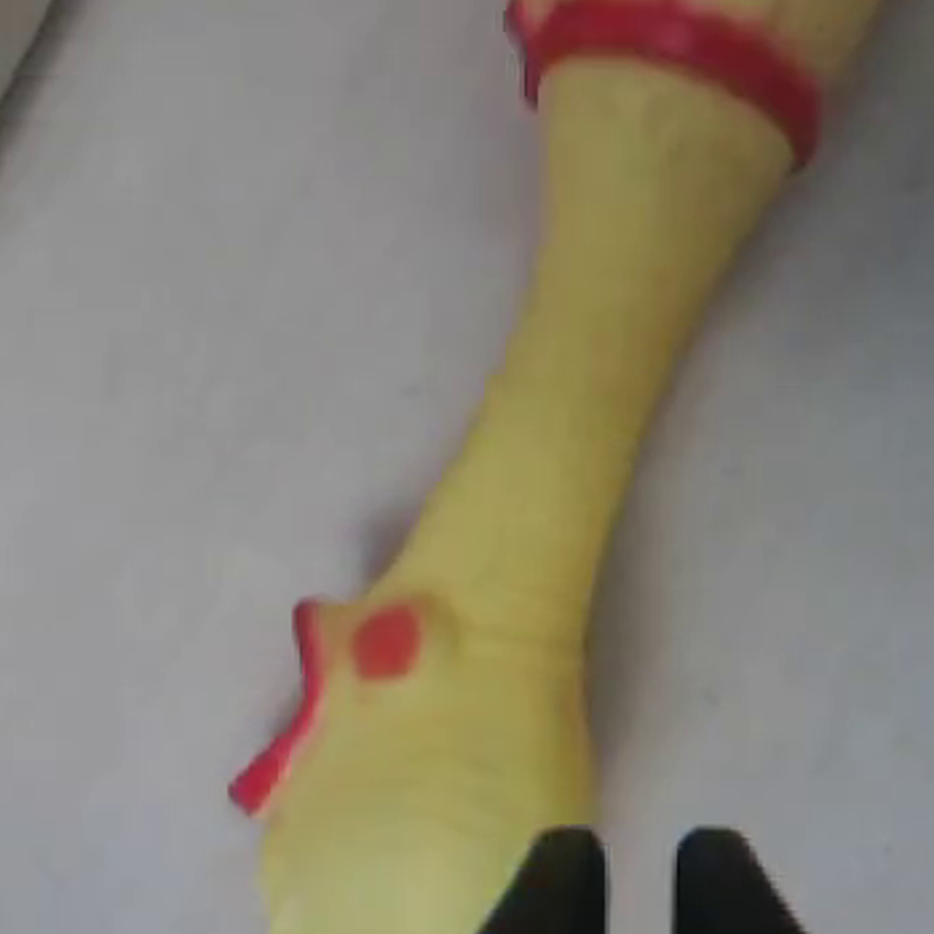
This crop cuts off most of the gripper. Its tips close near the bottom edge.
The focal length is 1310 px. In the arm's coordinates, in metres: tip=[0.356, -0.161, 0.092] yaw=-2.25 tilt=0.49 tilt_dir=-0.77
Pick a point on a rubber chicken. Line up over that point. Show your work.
Rubber chicken: at (434, 750)
Spot straight below the gripper: (610, 838)
Gap right in the picture ≈ -0.026 m
Gap up in the picture ≈ 0.015 m
Picture right, in the arm's axes = (cos(yaw), sin(yaw)) = (cos(-2.25), sin(-2.25)) = (-0.628, -0.778)
Picture up, in the arm's axes = (-sin(yaw), cos(yaw)) = (0.778, -0.628)
Move = gap right · picture right + gap up · picture up = -0.026 · (-0.628, -0.778) + 0.015 · (0.778, -0.628) = (0.028, 0.011) m
New position = tip + move = (0.356, -0.161) + (0.028, 0.011) = (0.384, -0.150) m
Distance to move = √(0.028² + 0.011²) = 0.030 m
Lined up already (within 0.02 m)? 0.030 ≥ 0.02, so no
